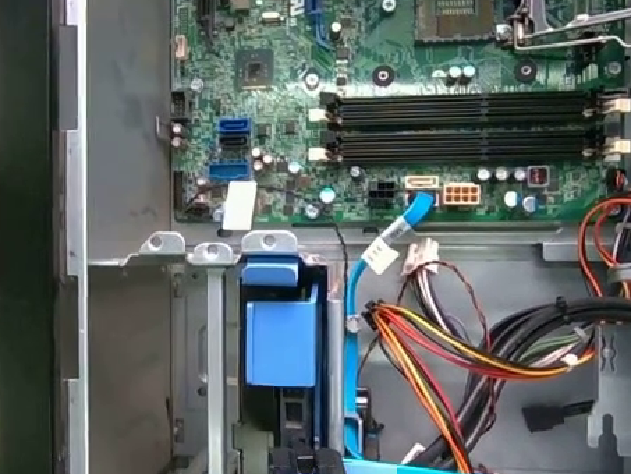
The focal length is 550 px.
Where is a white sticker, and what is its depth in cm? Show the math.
Location: (241, 190)
Opposite edges: (236, 230), (242, 181)
Apparent span = sqrt((242 - 236)^2 + (230 - 181)^2) = 49 px
Actual span: about 2.4 cm
Depth = focal length * actual span / apparent span = 550 * 2.4 / 49 = 26.9 cm
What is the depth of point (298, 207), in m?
0.313
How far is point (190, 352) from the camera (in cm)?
33.8
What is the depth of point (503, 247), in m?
0.308
